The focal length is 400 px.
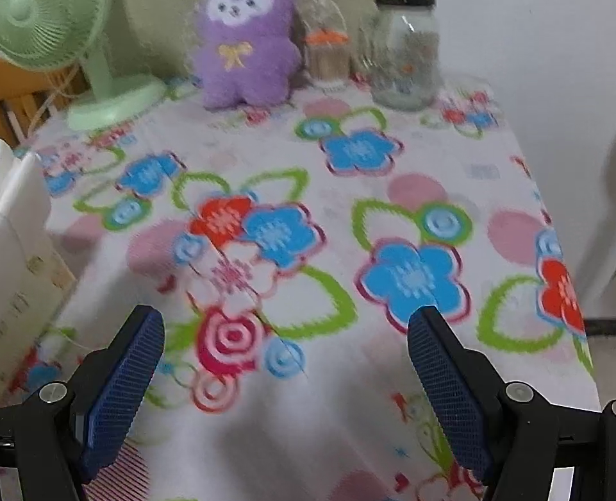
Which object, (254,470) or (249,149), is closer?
(254,470)

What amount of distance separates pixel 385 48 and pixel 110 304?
0.382 m

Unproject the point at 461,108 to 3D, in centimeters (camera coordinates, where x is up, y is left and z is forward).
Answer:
(17.3, -19.5, 44.5)

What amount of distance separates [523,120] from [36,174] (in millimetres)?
654

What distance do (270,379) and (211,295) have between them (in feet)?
0.257

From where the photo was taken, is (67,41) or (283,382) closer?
(283,382)

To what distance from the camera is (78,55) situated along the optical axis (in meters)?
0.405

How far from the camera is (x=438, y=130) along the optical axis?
1.339ft

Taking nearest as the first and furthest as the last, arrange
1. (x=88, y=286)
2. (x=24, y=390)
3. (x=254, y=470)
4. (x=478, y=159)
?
1. (x=254, y=470)
2. (x=24, y=390)
3. (x=88, y=286)
4. (x=478, y=159)

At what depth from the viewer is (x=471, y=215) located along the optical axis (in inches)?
12.15

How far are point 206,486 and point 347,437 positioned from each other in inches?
3.09

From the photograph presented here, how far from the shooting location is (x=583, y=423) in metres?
0.067

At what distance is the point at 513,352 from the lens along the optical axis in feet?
0.716

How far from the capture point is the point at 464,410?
0.264ft

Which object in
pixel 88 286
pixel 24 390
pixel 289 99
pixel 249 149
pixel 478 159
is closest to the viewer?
pixel 24 390

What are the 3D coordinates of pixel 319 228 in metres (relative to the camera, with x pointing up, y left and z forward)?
(0.017, -0.009, 0.310)

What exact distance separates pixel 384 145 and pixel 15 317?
1.202 feet

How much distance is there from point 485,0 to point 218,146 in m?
0.429

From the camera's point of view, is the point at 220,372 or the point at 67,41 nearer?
the point at 220,372

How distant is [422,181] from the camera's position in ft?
1.130

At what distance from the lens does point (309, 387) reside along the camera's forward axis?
8.55 inches

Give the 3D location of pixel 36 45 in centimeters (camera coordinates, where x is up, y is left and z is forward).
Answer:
(25.0, 34.0, 35.9)

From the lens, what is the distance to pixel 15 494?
0.157 metres
